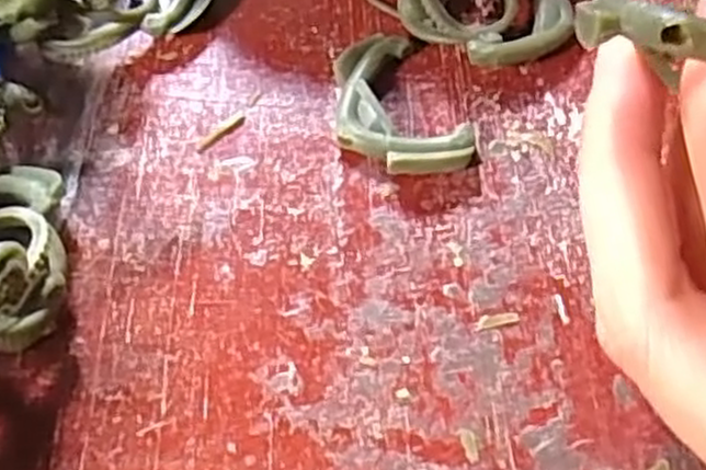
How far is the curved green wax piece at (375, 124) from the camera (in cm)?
17.5
